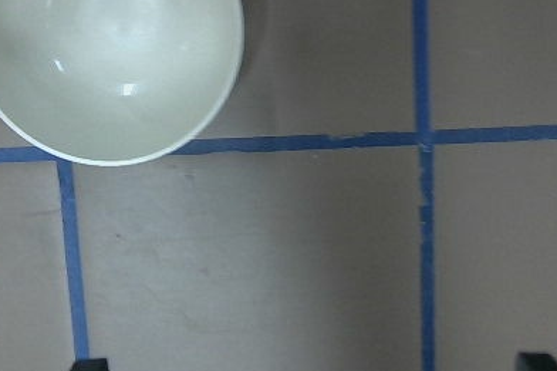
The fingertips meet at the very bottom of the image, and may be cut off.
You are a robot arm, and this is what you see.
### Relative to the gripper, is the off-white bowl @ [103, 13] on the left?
Yes.

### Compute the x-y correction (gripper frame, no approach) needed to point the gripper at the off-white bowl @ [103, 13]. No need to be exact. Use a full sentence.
Aligning the claw with the off-white bowl @ [103, 13] in the tool frame takes 112 mm left and 104 mm up.

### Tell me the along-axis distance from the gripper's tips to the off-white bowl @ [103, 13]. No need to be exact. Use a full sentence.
To be level with the off-white bowl @ [103, 13], the gripper must still advance 270 mm.

